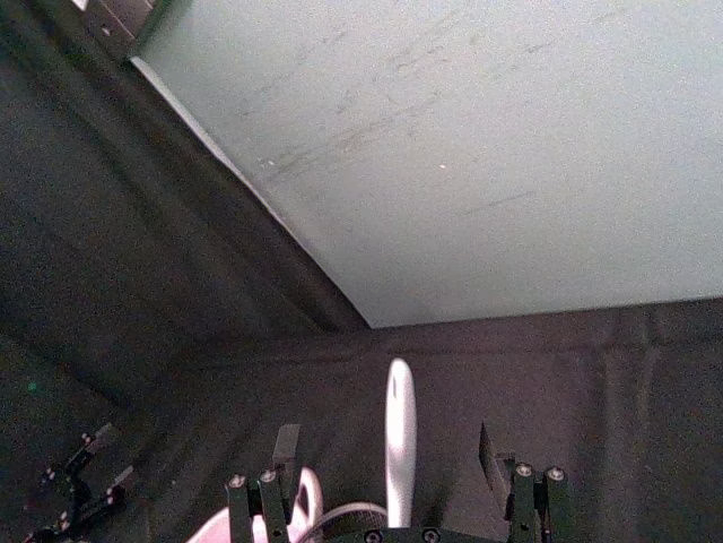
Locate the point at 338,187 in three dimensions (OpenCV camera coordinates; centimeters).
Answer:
(-4.2, -15.9, 83.2)

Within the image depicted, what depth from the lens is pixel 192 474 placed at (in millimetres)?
547

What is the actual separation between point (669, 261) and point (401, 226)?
423 millimetres

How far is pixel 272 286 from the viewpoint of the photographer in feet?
3.294

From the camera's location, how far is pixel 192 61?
0.771 metres

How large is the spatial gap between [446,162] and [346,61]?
21.0 cm

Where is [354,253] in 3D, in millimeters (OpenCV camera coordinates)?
(-14, -39, 948)

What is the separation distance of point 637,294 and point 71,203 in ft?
3.258

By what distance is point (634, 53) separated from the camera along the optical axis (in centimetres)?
48.4

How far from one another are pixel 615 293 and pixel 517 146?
12.06 inches

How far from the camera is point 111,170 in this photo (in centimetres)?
83.6

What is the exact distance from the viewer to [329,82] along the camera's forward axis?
680 mm

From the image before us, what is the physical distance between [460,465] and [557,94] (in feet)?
1.496

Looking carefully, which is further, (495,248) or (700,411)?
(495,248)

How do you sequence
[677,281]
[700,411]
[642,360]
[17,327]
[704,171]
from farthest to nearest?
[17,327] → [677,281] → [704,171] → [642,360] → [700,411]

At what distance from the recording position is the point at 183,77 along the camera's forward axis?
0.810m

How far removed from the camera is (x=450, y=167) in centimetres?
69.2

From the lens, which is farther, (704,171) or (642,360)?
(704,171)

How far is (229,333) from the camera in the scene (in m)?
0.986

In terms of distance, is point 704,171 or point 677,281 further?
point 677,281

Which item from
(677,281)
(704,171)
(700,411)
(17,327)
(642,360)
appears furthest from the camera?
(17,327)

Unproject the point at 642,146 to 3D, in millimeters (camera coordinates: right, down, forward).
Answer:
(349, -156, 547)
